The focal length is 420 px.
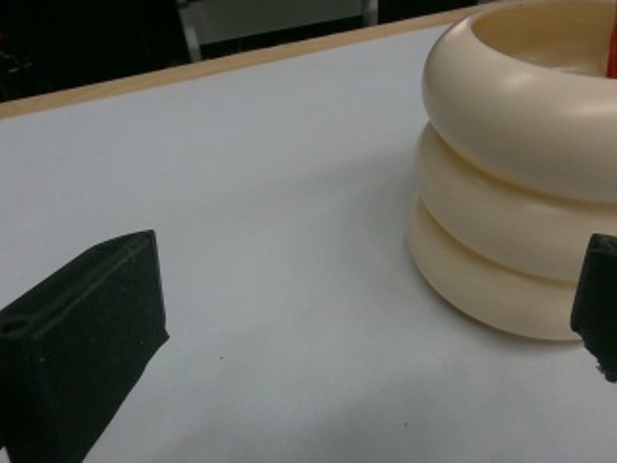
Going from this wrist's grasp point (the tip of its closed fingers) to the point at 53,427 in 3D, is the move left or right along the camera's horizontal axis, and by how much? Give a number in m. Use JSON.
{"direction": "left", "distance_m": 0.052}

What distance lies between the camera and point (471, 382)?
15.0 cm

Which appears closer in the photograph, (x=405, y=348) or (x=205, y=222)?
(x=405, y=348)

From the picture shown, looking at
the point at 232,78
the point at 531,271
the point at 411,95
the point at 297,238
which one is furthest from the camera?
the point at 232,78

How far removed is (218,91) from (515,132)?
0.950 feet

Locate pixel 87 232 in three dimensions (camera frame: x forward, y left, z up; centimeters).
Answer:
(23.2, 11.9, -0.1)

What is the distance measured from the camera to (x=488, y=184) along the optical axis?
0.433ft

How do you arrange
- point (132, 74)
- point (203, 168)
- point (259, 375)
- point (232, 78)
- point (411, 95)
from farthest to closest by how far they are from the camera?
point (132, 74) → point (232, 78) → point (411, 95) → point (203, 168) → point (259, 375)

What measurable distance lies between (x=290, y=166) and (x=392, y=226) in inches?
3.24

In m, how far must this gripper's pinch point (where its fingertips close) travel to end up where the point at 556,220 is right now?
0.062

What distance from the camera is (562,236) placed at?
0.405ft

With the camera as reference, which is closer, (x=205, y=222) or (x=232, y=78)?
(x=205, y=222)

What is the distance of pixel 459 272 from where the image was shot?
0.157 metres

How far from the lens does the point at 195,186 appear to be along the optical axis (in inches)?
10.08

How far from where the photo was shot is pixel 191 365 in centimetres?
16.6

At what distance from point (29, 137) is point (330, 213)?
0.799ft

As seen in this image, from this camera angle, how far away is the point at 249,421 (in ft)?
0.485

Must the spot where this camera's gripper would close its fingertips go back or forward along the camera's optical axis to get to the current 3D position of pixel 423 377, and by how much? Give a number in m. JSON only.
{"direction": "forward", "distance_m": 0.040}

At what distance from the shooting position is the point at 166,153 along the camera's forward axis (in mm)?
286

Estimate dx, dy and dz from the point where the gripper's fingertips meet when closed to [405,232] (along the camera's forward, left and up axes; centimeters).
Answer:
(9.8, -3.5, 0.7)

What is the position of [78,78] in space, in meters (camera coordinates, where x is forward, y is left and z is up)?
(1.677, 0.903, 0.602)

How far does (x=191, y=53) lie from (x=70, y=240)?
5.157ft

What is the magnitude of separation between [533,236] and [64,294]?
0.124m

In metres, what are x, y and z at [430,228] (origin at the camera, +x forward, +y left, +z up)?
(0.168, -0.050, 0.001)

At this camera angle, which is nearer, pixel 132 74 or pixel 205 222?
pixel 205 222

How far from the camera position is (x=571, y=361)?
152mm
